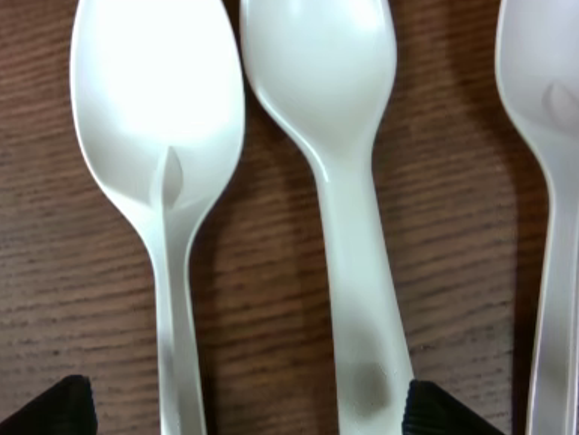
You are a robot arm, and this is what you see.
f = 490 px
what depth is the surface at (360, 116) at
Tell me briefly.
107 millimeters, roughly.
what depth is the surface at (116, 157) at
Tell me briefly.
99 millimeters, roughly.
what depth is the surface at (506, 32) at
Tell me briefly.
107 millimeters, roughly.
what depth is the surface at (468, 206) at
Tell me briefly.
120 millimeters, roughly.
